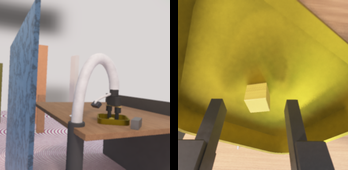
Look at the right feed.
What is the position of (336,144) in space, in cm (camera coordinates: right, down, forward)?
(15.3, 12.4, 24.4)

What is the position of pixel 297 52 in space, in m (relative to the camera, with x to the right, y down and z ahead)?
(0.029, -0.028, 0.100)

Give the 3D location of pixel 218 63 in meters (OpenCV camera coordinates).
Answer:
(-0.041, -0.020, 0.112)

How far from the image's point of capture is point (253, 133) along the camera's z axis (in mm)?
201

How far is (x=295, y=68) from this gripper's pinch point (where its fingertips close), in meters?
0.056

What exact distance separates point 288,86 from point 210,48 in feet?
0.273

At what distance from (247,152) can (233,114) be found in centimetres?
18.4

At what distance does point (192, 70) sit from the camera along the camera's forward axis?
119mm

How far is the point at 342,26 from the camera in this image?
0.087m

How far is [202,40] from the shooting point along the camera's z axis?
9.7 centimetres

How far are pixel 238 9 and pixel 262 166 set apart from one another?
0.448m

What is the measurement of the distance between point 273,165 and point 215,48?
415 mm

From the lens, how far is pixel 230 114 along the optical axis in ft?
0.567

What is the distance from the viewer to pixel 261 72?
4.59 inches

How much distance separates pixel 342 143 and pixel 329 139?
0.393 ft

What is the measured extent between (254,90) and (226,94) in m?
0.042

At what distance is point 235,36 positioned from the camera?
93mm

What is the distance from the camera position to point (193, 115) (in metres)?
0.168

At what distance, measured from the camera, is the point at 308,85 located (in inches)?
4.97
